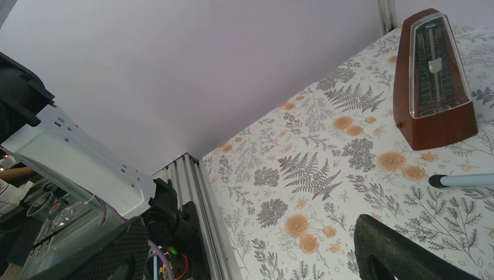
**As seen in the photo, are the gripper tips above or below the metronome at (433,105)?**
In the photo, the gripper tips are below the metronome at (433,105).

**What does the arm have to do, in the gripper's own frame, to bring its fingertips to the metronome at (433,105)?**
Move the gripper 0.267 m to the right, 0.037 m down and 0.294 m forward.

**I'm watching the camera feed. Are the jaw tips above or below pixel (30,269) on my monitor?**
The jaw tips appear above pixel (30,269) in the picture.

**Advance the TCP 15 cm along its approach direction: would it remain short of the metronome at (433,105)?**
Yes

